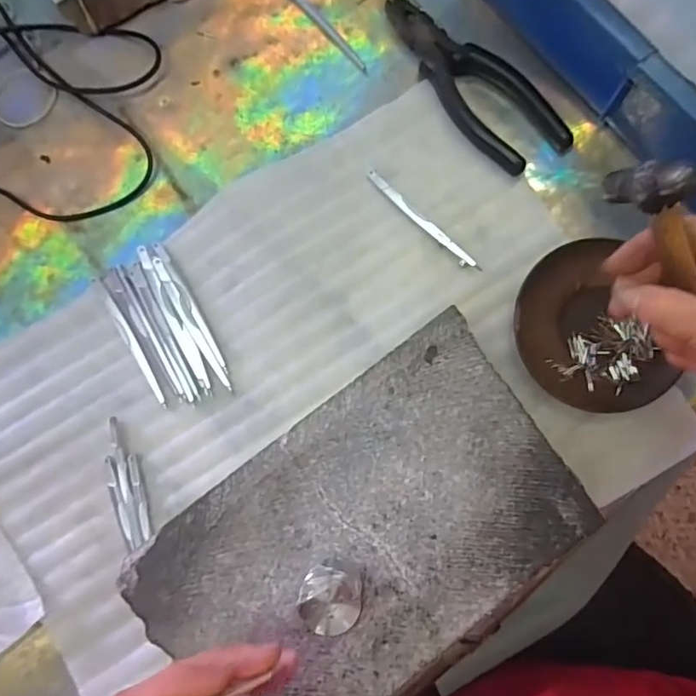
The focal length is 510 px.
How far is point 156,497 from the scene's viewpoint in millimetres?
360

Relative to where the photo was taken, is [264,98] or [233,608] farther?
[264,98]

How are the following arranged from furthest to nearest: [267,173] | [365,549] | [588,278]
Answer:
[267,173] > [588,278] > [365,549]

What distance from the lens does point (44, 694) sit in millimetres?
351

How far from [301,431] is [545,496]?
14.5 centimetres

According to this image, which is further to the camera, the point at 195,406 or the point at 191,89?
the point at 191,89

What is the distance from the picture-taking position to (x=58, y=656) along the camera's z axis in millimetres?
352

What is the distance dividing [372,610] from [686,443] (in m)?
0.23

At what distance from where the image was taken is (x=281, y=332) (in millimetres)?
363

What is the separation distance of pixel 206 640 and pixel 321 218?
0.28 m

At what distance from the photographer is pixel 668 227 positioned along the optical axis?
0.24 metres

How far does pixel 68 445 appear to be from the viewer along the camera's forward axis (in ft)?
1.21

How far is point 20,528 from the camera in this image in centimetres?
36.6

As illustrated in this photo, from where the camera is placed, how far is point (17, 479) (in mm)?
370

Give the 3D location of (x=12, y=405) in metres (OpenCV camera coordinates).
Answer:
(-0.231, 0.041, 0.379)

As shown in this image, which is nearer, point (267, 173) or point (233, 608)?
point (233, 608)

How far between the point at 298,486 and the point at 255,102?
28.3 cm

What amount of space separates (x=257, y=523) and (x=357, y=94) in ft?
1.02

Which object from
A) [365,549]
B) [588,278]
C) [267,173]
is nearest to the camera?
[365,549]

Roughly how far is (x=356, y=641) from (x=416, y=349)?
0.547 feet

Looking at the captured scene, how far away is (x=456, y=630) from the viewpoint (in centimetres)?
27.4

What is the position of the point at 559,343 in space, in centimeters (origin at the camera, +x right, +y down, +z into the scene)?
(14.8, -0.3, 33.8)

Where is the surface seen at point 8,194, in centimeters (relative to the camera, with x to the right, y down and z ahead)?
(-24.7, -11.2, 40.5)
